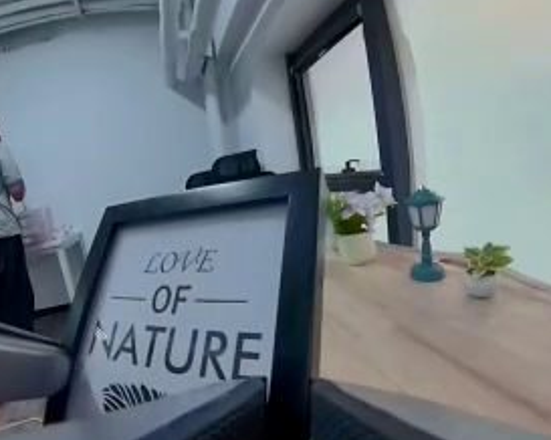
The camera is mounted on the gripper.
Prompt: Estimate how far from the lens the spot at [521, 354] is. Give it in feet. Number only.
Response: 1.0

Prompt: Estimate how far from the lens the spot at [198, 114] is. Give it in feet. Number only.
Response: 9.2

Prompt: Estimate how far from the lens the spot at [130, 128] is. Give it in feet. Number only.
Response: 8.6

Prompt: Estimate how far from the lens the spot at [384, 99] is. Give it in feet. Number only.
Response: 3.7

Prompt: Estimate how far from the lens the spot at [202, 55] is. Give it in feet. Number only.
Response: 7.1

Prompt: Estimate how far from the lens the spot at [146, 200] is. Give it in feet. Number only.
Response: 0.6

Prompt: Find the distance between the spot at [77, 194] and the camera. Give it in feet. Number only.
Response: 8.3

